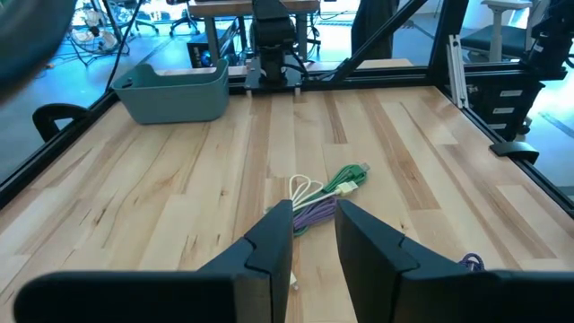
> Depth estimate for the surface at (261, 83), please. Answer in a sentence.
From the look of it, the surface at (261, 83) is 65.1 centimeters from the camera.
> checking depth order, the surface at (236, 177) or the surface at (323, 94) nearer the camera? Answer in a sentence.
Of the two, the surface at (236, 177) and the surface at (323, 94), the one nearest the camera is the surface at (236, 177).
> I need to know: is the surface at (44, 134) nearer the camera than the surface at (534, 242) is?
no
